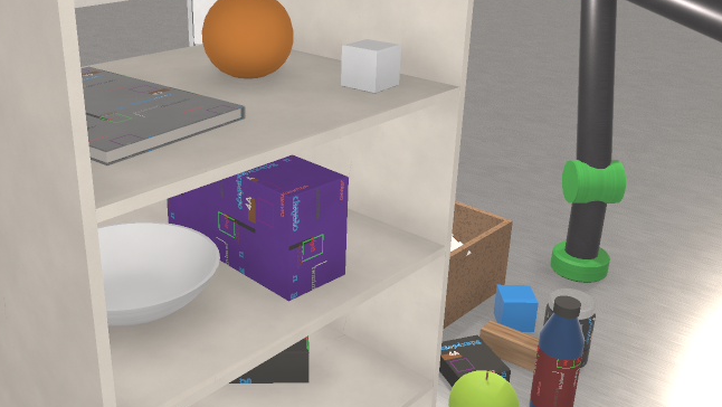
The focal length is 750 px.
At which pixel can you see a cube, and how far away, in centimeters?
[515, 306], 110.9 centimeters

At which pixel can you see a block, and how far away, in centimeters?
(511, 344), 104.3 centimeters

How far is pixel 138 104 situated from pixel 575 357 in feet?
2.025

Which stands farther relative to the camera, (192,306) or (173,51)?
(173,51)

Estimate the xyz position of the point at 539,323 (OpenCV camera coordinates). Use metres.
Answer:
(0.266, 0.180, 1.149)

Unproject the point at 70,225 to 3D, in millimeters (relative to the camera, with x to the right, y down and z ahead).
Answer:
(-154, 12, 388)

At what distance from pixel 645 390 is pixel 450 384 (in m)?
0.254

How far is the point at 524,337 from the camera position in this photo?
3.445 feet

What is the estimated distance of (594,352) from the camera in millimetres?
1088

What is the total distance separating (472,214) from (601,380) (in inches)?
12.94

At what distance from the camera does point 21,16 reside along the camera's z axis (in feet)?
1.177

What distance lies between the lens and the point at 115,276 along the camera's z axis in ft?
1.988

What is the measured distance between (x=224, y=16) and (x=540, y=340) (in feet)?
1.845

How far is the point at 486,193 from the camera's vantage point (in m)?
1.598

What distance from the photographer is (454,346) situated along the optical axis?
3.408ft

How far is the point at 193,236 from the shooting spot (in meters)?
0.616

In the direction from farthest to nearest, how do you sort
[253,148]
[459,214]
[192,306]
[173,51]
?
[459,214], [173,51], [192,306], [253,148]

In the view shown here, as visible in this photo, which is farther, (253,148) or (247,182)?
(247,182)

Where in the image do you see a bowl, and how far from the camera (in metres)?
(152,270), 0.616 metres

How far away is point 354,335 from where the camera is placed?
809 mm
